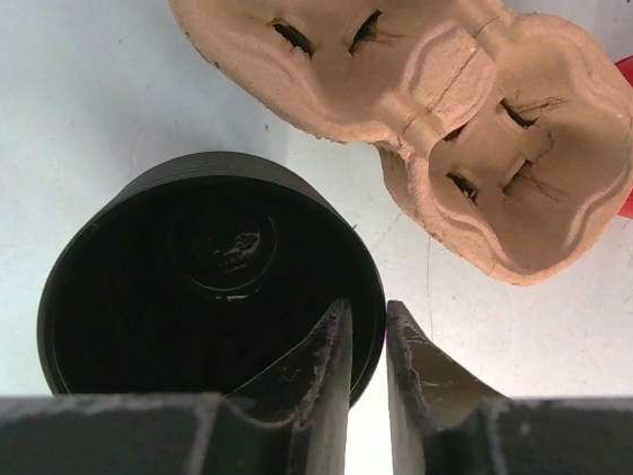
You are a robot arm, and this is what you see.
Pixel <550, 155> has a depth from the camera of 0.243 m.
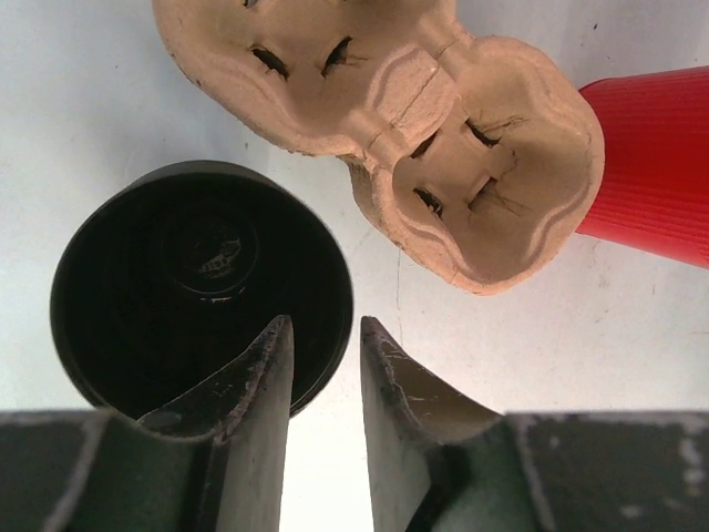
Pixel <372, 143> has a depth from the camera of 0.209 m.
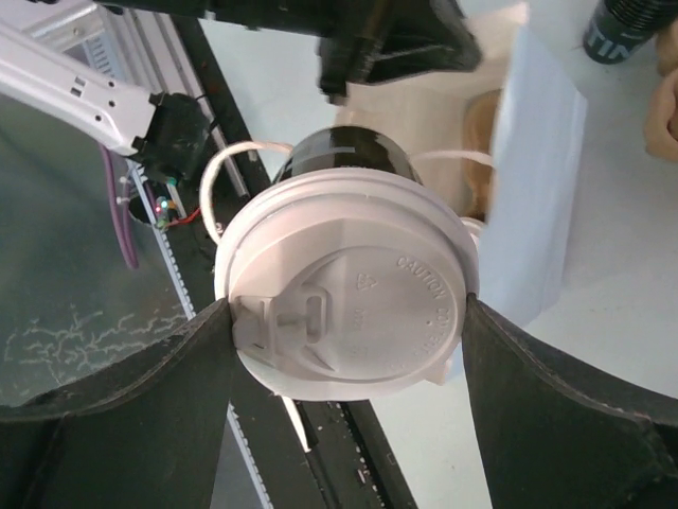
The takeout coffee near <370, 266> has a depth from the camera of 0.136 m.
